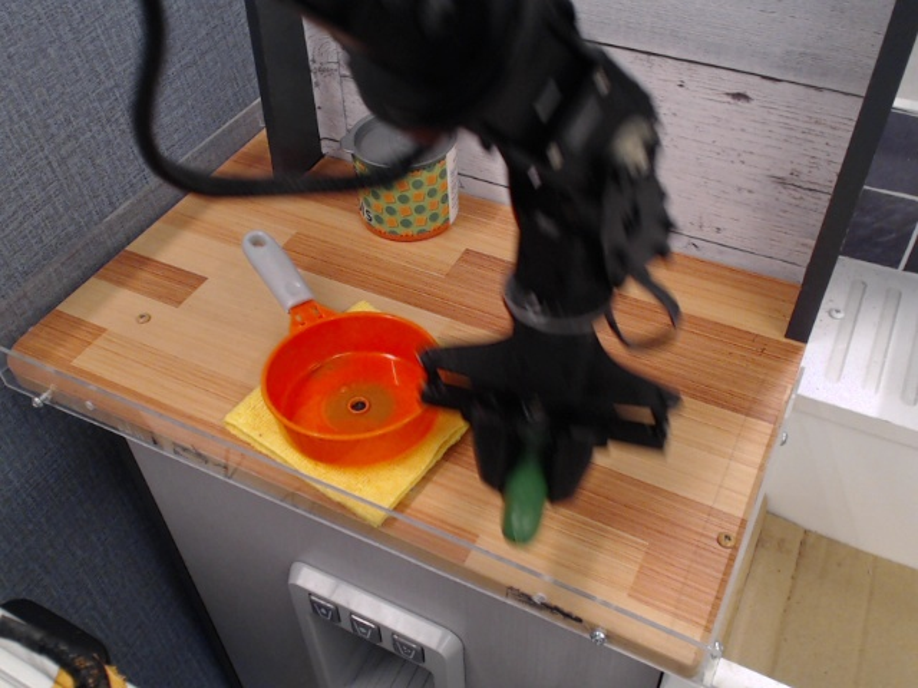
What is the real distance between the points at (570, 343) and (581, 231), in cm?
4.9
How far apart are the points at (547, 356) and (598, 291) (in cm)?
3.4
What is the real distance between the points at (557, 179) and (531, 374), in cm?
11.2
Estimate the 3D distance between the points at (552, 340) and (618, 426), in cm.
5.7
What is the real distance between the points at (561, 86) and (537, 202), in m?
0.073
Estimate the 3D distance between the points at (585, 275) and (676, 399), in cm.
7.7
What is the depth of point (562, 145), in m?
0.226
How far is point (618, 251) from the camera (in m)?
0.278
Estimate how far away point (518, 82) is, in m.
0.186
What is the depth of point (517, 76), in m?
0.185
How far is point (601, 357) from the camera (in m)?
0.351
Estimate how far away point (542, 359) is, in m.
0.322
